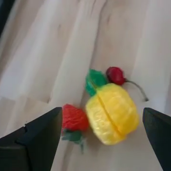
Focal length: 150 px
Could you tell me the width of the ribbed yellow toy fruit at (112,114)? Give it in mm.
46 millimetres

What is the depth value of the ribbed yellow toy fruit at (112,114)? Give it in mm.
134 millimetres

